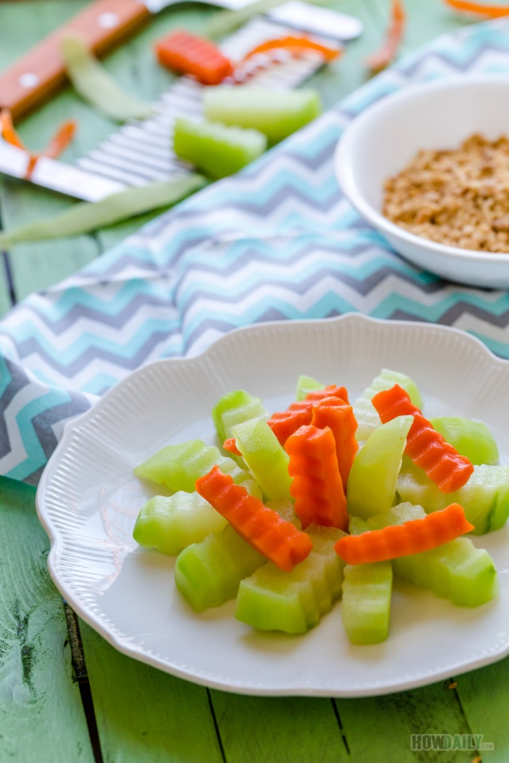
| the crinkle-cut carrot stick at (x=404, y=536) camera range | 22.1 in |
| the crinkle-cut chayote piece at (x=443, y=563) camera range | 22.2 in |
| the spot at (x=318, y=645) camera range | 22.0 in |
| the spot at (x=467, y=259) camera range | 28.7 in |
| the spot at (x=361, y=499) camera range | 23.5 in |
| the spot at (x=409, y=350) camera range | 27.8 in |
